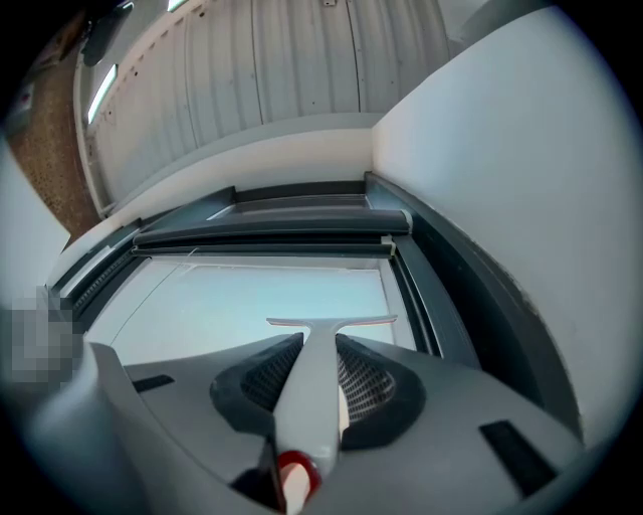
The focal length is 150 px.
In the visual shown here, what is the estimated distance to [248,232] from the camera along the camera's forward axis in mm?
250

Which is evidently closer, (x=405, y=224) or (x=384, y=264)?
(x=405, y=224)

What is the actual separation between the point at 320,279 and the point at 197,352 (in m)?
0.232

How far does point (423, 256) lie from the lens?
168 mm

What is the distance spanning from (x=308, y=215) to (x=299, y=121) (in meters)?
0.940

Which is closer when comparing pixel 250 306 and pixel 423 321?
pixel 423 321

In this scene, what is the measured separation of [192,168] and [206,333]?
1350 millimetres

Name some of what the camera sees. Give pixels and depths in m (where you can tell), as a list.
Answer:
- blind housing (270, 236): 0.247 m
- handle (311, 402)
- blade (331, 323)

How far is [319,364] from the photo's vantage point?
9.6 cm

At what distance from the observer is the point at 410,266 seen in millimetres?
163

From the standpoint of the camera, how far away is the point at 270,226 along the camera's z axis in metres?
0.243

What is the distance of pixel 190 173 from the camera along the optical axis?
900 millimetres

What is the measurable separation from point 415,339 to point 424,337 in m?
0.013

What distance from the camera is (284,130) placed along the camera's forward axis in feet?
2.578

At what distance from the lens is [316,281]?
0.276 meters

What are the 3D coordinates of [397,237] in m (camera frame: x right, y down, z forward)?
(0.116, -0.033, 0.211)

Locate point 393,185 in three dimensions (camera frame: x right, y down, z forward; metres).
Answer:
(0.226, -0.228, 0.412)

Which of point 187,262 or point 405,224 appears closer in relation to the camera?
point 405,224
